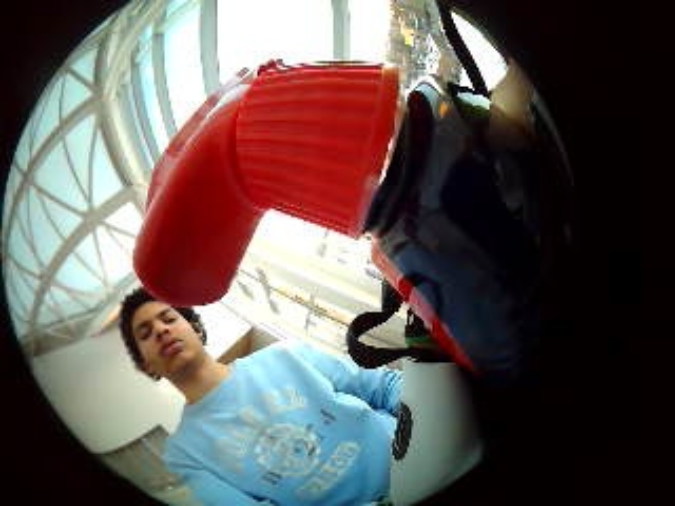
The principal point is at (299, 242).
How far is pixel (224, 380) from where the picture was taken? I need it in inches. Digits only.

10.9

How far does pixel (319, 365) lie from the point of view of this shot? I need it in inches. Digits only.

12.7

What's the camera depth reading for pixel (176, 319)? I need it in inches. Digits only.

12.1

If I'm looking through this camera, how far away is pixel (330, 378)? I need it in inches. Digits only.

11.5

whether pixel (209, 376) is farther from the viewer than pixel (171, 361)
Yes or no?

Yes.

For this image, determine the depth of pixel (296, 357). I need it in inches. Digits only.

13.0

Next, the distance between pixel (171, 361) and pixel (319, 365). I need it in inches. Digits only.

13.0

